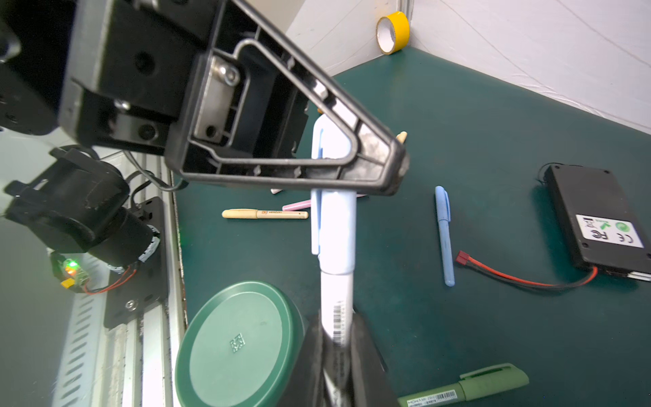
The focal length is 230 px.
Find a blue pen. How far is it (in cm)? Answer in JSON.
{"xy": [439, 192], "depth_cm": 33.5}
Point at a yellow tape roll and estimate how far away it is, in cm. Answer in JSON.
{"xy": [392, 30], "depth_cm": 63.6}
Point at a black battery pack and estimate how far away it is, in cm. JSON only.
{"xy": [607, 240], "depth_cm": 24.9}
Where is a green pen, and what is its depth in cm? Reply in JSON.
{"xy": [489, 380], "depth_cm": 20.2}
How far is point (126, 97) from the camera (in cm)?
7.3
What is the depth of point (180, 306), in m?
0.291
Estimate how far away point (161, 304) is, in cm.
29.2
